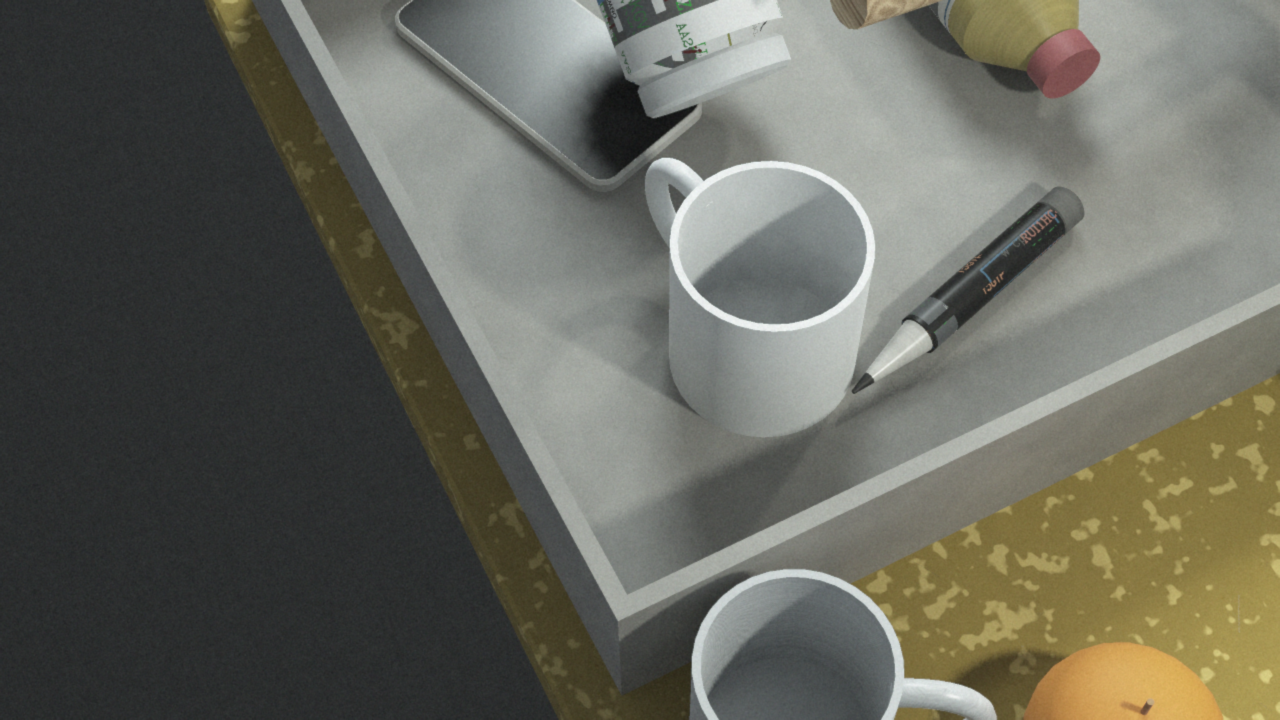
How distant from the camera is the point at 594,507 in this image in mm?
752

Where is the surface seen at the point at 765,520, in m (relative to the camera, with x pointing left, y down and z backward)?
(-0.051, 0.065, -0.749)

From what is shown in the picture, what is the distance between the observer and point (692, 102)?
32.17 inches

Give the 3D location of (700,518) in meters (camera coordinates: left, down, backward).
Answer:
(-0.025, 0.064, -0.749)

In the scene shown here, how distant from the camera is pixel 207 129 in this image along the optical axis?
199.4cm

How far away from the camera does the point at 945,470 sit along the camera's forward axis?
2.250ft

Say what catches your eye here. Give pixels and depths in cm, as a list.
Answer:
- phone (547,80): 85.4 cm
- jar (694,47): 77.8 cm

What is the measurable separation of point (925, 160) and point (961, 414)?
0.13m

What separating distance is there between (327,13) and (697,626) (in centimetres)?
37.2

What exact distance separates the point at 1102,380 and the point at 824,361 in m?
0.11

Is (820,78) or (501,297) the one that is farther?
(820,78)

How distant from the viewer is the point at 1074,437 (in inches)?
28.55

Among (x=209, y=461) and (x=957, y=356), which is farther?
(x=209, y=461)

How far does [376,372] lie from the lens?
183.8 cm

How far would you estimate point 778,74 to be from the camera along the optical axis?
0.86 m

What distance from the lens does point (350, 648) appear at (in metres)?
1.69

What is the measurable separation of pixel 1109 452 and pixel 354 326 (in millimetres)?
1207

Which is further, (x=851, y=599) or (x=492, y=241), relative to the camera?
(x=492, y=241)
